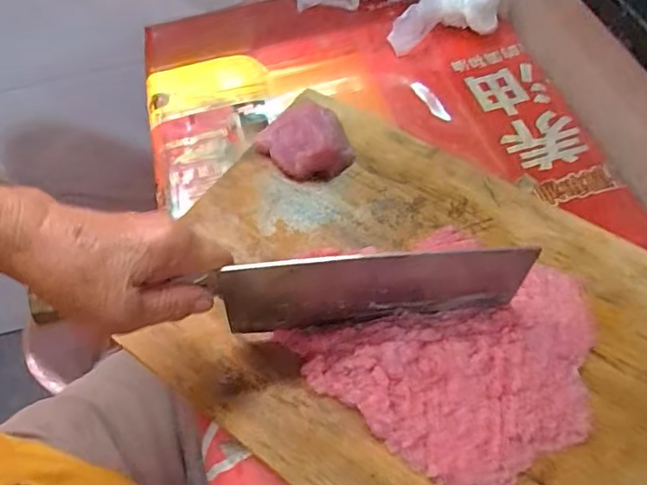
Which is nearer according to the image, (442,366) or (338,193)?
(442,366)

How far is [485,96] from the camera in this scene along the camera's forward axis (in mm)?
556

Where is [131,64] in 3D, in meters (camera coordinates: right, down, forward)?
(-0.241, -0.223, 0.667)

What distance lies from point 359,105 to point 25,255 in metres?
0.355

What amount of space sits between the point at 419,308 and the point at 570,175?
211mm

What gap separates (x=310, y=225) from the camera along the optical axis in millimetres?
464

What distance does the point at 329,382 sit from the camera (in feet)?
1.263

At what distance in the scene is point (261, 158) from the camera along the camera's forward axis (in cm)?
49.7

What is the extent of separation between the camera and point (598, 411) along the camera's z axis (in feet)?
1.243

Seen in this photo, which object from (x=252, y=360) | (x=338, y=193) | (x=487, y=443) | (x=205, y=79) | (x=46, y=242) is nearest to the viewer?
(x=46, y=242)

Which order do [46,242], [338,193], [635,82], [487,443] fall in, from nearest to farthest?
[46,242], [487,443], [338,193], [635,82]

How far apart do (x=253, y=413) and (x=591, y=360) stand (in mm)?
239

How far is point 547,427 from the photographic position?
368 mm

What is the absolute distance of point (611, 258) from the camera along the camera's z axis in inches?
17.18

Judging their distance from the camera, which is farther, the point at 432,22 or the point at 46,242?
the point at 432,22

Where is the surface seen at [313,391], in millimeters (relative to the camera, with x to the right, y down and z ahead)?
(-8, 106, 392)

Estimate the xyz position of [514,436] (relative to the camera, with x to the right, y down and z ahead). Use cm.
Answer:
(12.3, 12.6, 36.7)

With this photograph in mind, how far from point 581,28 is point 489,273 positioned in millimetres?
319

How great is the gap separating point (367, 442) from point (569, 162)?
31.4 centimetres

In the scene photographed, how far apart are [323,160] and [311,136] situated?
2.7 centimetres

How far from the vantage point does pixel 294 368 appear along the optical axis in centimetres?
39.8

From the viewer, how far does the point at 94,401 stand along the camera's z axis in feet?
1.717

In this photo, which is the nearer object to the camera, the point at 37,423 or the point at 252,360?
the point at 252,360
